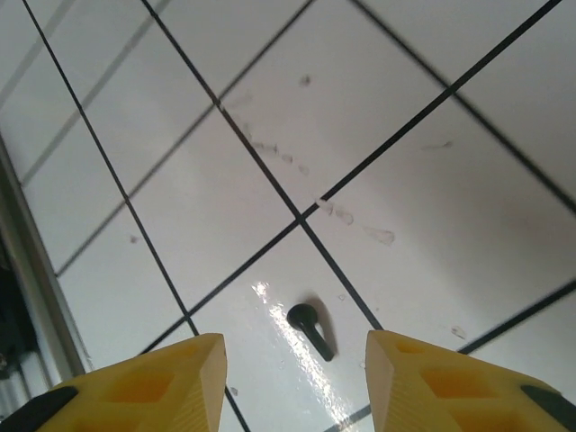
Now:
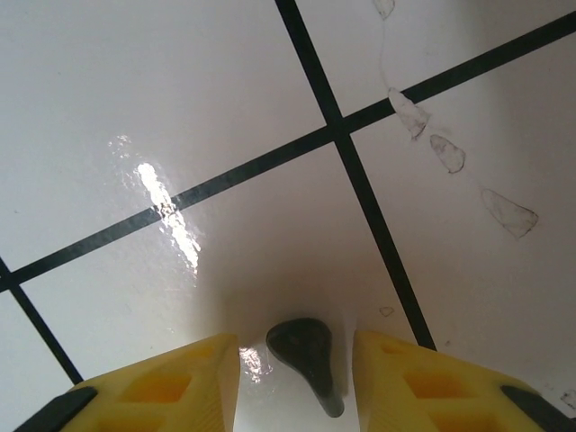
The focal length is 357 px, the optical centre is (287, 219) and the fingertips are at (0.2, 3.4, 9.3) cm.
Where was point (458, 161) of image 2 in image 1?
[350, 219]
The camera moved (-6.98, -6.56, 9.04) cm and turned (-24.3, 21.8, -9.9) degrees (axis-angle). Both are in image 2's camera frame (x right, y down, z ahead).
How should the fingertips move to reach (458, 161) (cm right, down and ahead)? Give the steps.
Same point in image 1: (350, 219)
Lens distortion: small
With the camera's turn undone = (350, 219) rotated by (24.3, -21.8, 9.9) degrees = (224, 56)
Disparity in x = 224 - 458 = -234 px
Pixels from centre = 224 - 287 = -63 px
Depth = (focal length * move right - pixels from centre * move ahead) / disparity = (357 * (-6.98) - (-63) * 9.04) / (-234) = (-2491.86 - (-569.52)) / (-234) = -1922.34 / (-234) = 8.2 cm
Right of the camera = (x - centre x) * depth / focal length = (458 - 287) * 8.2 / 357 = 3.9 cm
Down from the camera = (y - centre y) * depth / focal length = (161 - 219) * 8.2 / 357 = -1.3 cm
Offset = (right, down, depth) - fingertips = (3.9, -1.3, 8.2) - (0.2, 3.4, 9.3) = (3.7, -4.7, -1.1) cm
Would closing now pinch that exact spot? no
